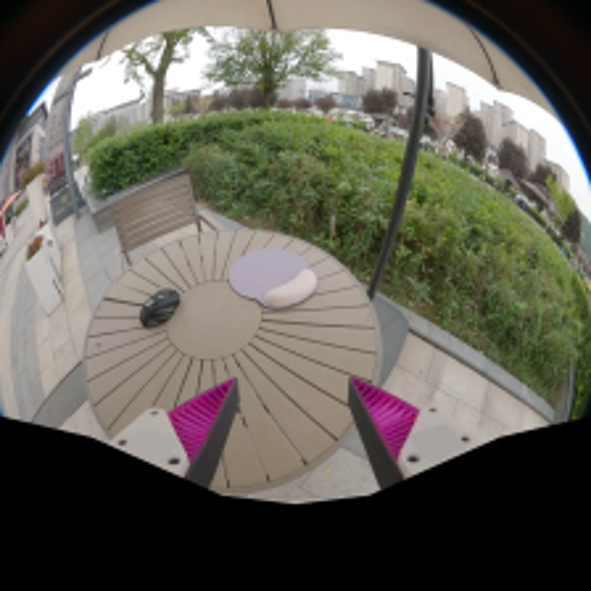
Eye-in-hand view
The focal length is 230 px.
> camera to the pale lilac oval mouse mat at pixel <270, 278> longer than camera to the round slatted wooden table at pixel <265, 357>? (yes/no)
yes
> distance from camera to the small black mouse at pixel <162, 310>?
About 50 cm from the camera.
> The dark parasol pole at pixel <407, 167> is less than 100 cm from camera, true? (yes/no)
yes
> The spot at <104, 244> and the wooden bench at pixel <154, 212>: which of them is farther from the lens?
The spot at <104, 244> is further.
